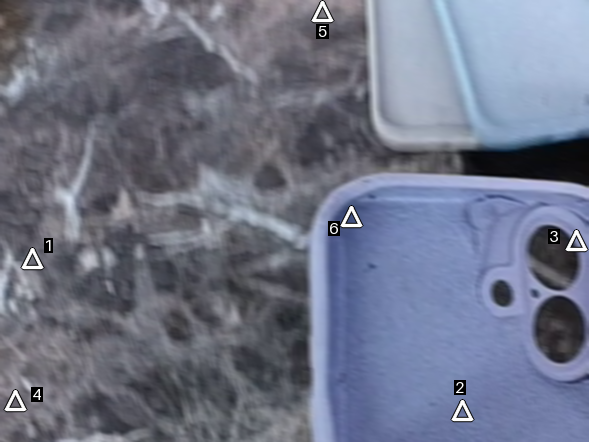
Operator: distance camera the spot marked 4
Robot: Its depth is about 26.4 centimeters.
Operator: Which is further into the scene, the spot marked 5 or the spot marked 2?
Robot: The spot marked 5 is deeper.
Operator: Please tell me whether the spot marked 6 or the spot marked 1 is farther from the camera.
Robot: The spot marked 1 is further away.
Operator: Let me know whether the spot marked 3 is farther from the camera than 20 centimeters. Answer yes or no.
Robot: no
